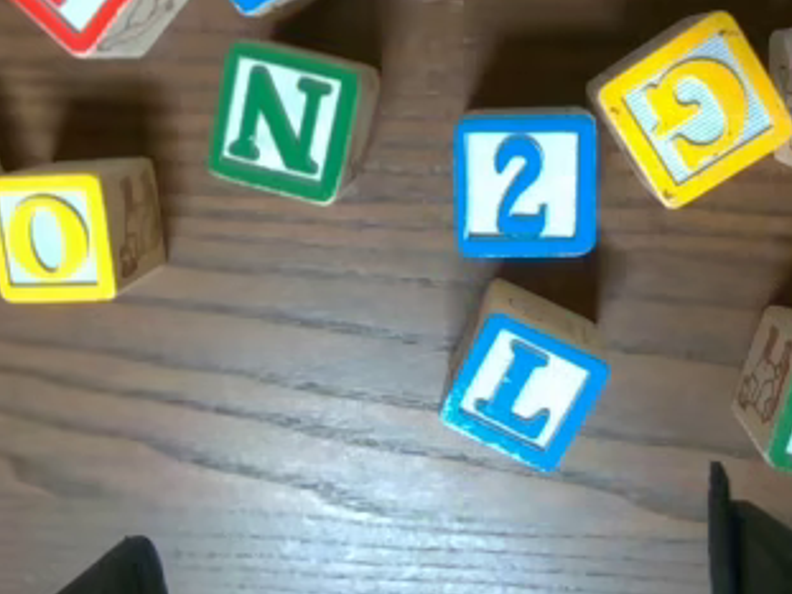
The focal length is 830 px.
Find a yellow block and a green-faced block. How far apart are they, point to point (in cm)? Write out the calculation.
Yellow block: pixel (47, 207), depth ~ 18.9 cm
Green-faced block: pixel (296, 113), depth ~ 17.7 cm
Difference in the image plane ~ 6.2 cm
Depth difference = 18.9 - 17.7 = 1.2 cm
Total distance = sqrt(difference in the image plane**2 + depth difference**2) = sqrt(6.2**2 + 1.2**2) = 6.3 cm
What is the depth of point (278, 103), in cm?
17.7
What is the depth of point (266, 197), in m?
0.21
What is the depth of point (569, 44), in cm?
19.6
